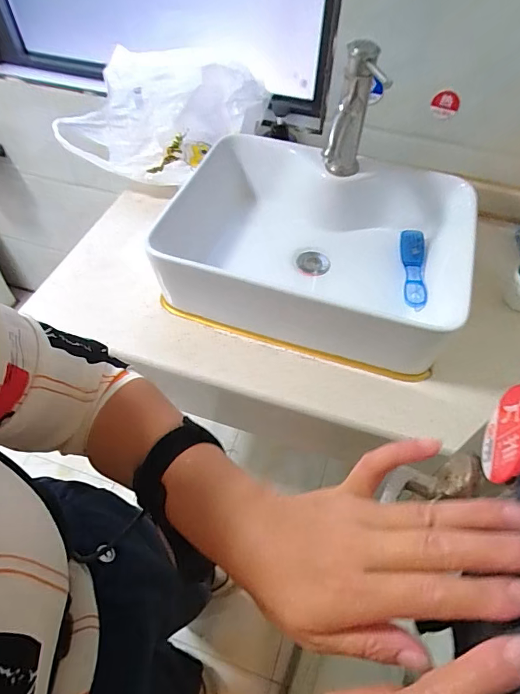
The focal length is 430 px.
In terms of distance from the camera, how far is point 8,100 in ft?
3.29

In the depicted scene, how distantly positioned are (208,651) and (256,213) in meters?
1.08

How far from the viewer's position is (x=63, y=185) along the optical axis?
1195 millimetres

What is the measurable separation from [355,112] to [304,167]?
0.561 feet

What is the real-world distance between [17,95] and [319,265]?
818mm

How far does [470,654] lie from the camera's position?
177mm

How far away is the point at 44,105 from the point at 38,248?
0.54m

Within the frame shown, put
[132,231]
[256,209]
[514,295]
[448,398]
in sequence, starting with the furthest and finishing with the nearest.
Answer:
1. [256,209]
2. [132,231]
3. [514,295]
4. [448,398]

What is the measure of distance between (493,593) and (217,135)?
2.912 feet

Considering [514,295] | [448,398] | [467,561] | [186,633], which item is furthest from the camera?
[186,633]

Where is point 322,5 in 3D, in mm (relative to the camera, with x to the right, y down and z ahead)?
(130, -715, 893)

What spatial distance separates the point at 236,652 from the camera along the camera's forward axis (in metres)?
1.08

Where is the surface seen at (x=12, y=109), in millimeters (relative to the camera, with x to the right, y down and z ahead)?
(-595, -571, 1026)

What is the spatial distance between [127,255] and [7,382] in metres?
0.54

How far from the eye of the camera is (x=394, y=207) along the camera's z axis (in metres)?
0.82

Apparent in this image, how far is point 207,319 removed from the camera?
0.71 m

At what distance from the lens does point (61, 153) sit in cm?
110.3

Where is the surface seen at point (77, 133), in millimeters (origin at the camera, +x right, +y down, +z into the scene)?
(-361, -423, 845)

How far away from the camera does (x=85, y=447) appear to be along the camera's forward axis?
339 millimetres

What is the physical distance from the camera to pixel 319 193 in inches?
32.63

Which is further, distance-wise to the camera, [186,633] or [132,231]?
[186,633]

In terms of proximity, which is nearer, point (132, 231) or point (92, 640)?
point (92, 640)

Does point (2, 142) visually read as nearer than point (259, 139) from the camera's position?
No
